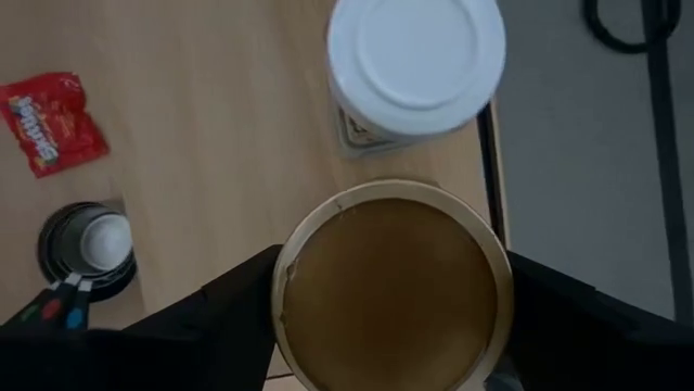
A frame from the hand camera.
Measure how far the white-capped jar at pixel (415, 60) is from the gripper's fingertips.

5.7cm

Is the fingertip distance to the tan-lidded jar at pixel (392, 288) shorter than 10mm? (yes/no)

no

